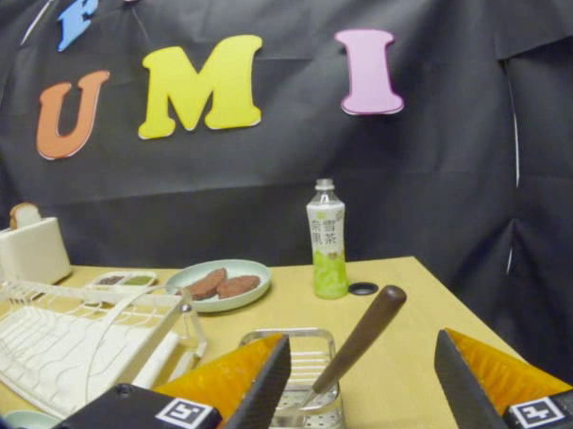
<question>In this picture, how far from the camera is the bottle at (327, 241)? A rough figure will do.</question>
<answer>48cm</answer>
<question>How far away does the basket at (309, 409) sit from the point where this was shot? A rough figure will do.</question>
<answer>15cm</answer>
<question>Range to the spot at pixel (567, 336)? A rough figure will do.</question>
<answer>44cm</answer>
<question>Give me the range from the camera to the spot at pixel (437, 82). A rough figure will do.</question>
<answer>70cm</answer>
